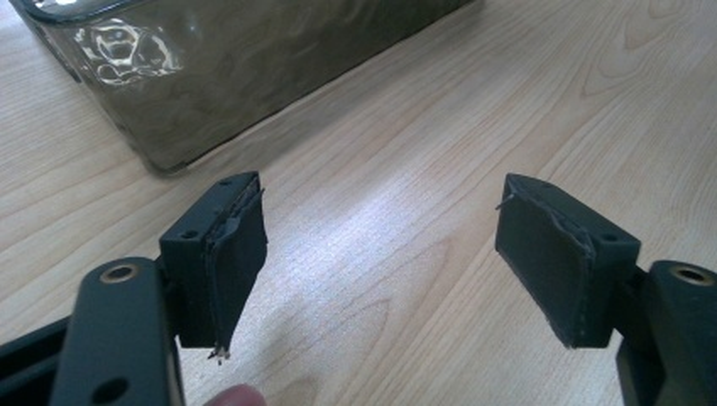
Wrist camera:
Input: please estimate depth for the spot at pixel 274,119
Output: Around 0.184 m
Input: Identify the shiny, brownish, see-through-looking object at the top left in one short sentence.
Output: It looks like a smoky plastic bin.
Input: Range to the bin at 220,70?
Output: Around 0.146 m
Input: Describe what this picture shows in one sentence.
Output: A gripper's two black, padded jaws are spread open above a light wood-grain surface, with part of a shiny, smoky brownish container at the top left and a bit of a pinkish, rounded object at the bottom edge.
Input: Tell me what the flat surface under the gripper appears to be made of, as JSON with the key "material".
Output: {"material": "wood or wood-look laminate"}
